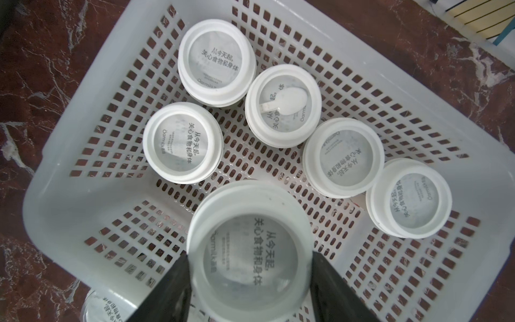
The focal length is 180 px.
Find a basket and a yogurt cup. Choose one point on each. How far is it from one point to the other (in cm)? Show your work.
Basket: pixel (106, 217), depth ≈ 17.9 cm
Yogurt cup: pixel (183, 139), depth ≈ 16.9 cm
Gap across the image ≈ 10.7 cm
Depth gap = 17.9 - 16.9 = 1.0 cm
Total distance = √(gap across the image² + depth gap²) = √(10.7² + 1.0²) = 10.7 cm
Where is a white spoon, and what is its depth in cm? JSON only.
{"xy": [290, 101], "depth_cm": 16.7}
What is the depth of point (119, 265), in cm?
15.4
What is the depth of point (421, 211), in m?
0.17
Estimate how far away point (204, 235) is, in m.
0.09
